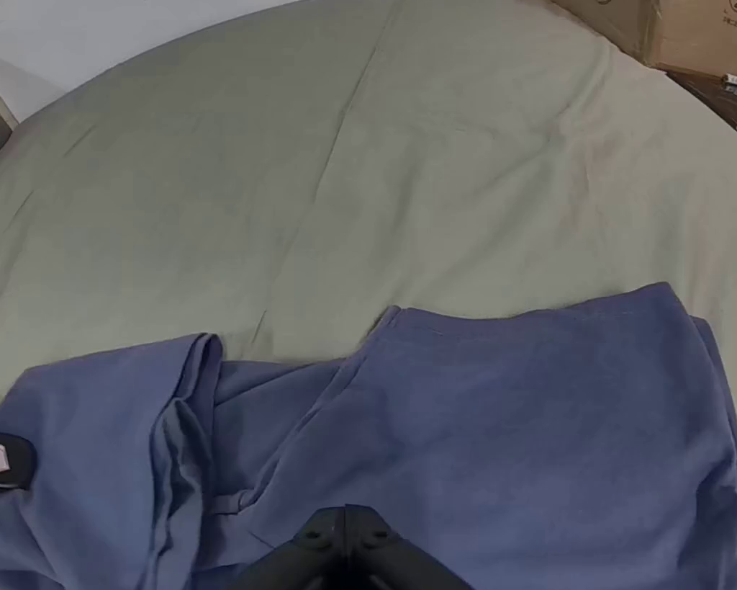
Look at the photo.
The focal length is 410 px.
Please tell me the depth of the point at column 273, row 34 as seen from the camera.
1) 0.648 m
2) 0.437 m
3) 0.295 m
1
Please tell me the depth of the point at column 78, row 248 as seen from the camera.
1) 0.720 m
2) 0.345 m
2
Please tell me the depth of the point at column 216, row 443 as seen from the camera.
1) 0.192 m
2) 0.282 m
1
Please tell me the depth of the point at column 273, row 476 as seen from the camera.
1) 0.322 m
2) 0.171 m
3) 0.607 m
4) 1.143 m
2
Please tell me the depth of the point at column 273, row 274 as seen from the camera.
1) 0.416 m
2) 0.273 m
2
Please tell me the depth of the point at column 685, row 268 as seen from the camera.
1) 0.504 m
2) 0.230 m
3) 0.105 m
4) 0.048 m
2
